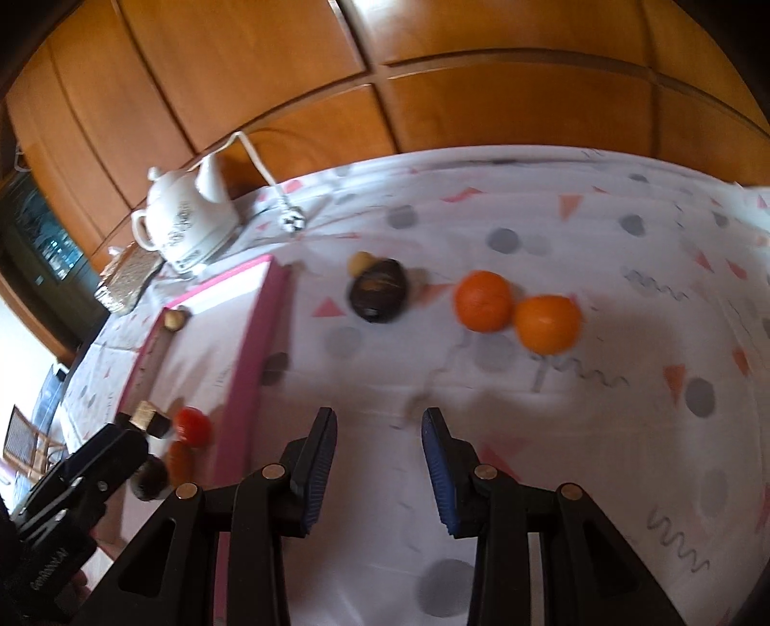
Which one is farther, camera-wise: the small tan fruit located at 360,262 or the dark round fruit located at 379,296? the small tan fruit
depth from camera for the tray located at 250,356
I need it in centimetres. 20.3 cm
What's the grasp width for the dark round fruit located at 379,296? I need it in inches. 1.8 in
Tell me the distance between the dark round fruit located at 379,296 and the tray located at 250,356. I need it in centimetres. 10.3 cm
